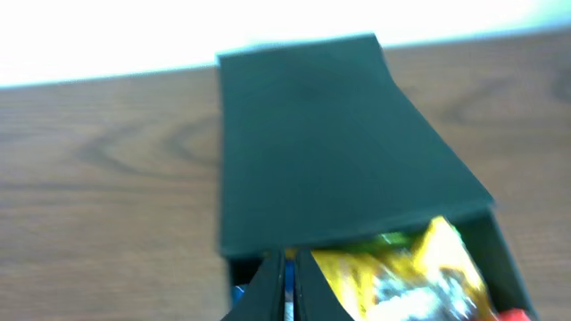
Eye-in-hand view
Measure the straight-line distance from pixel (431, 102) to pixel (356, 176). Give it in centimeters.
Around 16.9 centimeters

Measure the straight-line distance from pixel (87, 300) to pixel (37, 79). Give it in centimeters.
Around 27.2 centimeters

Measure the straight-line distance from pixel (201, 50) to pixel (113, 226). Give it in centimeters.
Around 23.4 centimeters

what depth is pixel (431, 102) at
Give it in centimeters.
Around 33.2 centimeters

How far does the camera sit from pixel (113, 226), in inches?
Around 11.2 inches

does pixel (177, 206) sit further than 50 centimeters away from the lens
No

